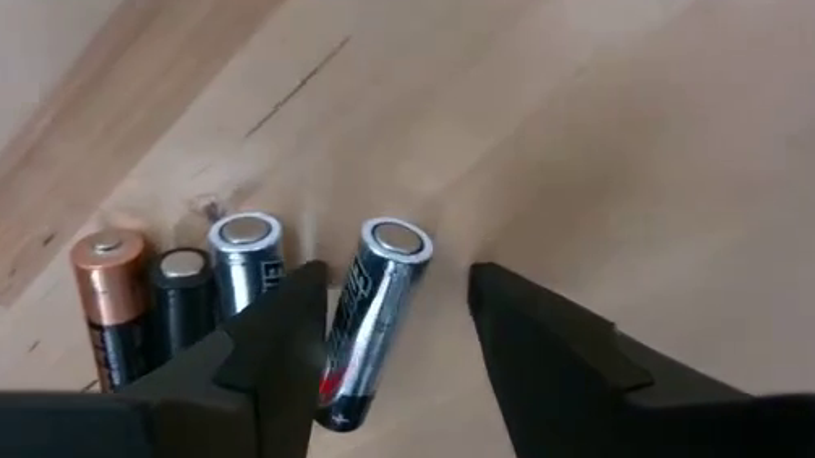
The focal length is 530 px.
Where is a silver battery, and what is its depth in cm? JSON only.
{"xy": [370, 324], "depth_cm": 9.9}
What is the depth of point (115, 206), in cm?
10.8
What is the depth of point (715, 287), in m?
0.10
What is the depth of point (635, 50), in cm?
8.1
